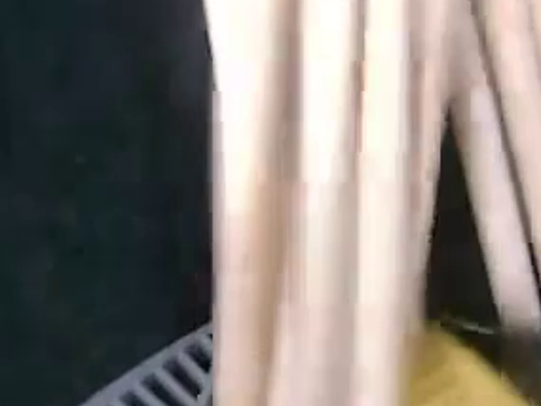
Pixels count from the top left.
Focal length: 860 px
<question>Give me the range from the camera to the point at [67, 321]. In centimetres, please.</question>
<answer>roughly 12.1 cm</answer>
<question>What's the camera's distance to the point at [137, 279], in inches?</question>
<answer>roughly 4.7 in</answer>
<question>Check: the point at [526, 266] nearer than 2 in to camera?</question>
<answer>no</answer>
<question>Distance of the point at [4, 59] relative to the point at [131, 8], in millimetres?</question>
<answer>roughly 18 mm</answer>
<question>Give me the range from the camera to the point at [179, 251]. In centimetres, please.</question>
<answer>roughly 11.8 cm</answer>
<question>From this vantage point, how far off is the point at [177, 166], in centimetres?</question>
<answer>roughly 11.4 cm</answer>
